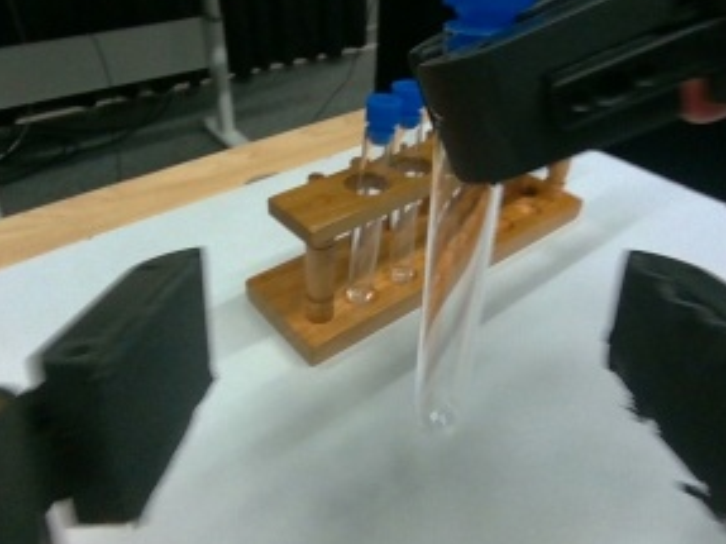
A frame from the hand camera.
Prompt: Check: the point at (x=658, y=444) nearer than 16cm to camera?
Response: No

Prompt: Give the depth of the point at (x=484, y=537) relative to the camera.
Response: 22.1cm

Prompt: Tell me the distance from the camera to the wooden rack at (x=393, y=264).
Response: 32.0cm

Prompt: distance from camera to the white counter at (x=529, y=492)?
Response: 23.6cm

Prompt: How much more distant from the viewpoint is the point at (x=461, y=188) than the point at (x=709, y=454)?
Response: 3.4cm

